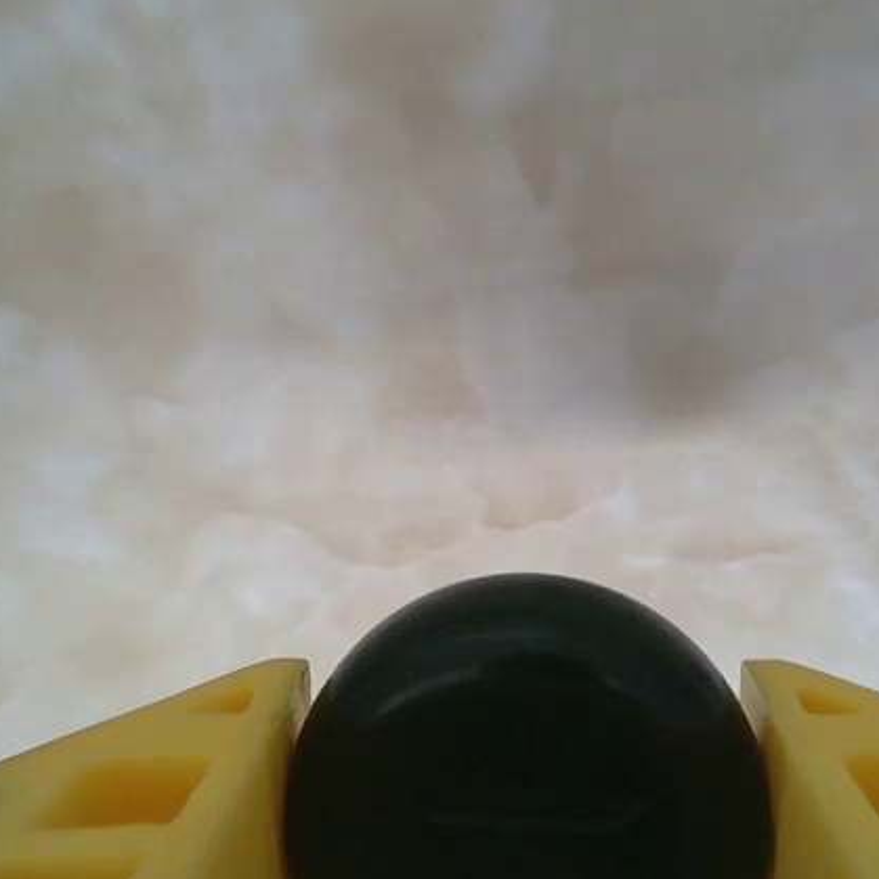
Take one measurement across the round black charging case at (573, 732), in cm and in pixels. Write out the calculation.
Real size ≈ 4.4 cm
Edges: (301, 732), (749, 732)
Size in the image = 749 − 301 = 448 px
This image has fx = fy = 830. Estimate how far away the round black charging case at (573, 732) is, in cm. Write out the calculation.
Distance from the camera = focal length × real size / size in the image = 830 × 4.4 / 448 = 8.2 cm
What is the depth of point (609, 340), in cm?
15.9
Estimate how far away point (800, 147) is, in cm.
15.0
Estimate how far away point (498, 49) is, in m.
0.161
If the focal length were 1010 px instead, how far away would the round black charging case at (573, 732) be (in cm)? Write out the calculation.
Distance from the camera = focal length × real size / size in the image = 1010 × 4.4 / 448 = 9.9 cm
